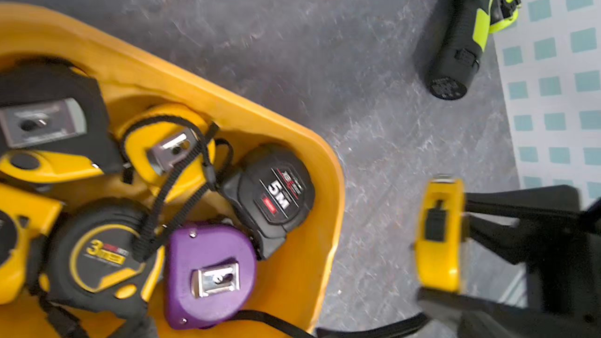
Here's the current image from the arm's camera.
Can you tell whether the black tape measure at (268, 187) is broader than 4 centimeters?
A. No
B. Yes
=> B. Yes
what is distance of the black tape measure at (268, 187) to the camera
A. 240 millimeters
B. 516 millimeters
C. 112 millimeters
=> A. 240 millimeters
